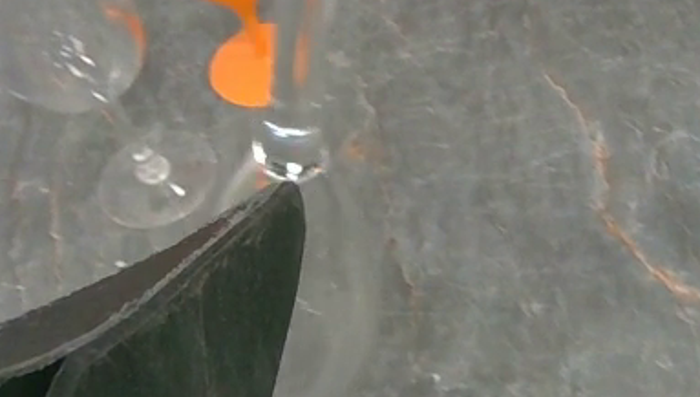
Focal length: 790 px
Could you estimate how far the spot at <477, 156> is from the camera? Use millimetres. The spot at <477, 156> appears at a camera distance of 467 millimetres.
Does the camera see the spot at <48, 359> from a shorter distance than the spot at <441, 163>? Return a boolean. true
how far away is the spot at <688, 110> from the camera in this shot
Use millimetres. The depth of the spot at <688, 110> is 454 millimetres.
What is the distance between the camera and the spot at <538, 268>? Use millimetres. The spot at <538, 268> is at a depth of 421 millimetres.
